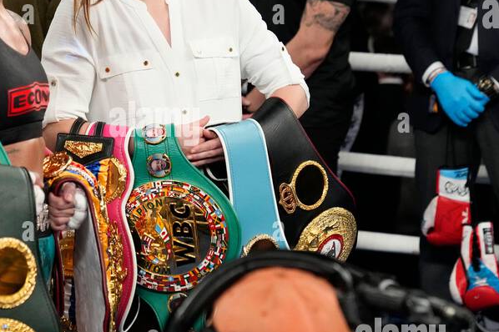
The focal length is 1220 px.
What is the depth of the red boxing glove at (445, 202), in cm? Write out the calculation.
Edge pixels: (446, 169), (445, 246)
Physical size ≈ 25.0 cm
Size in pixels = √((446 − 445)² + (246 − 169)²) = 77 px
Distance = focal length × physical size ÷ size in pixels = 1220 × 25.0 ÷ 77 = 396.1 cm
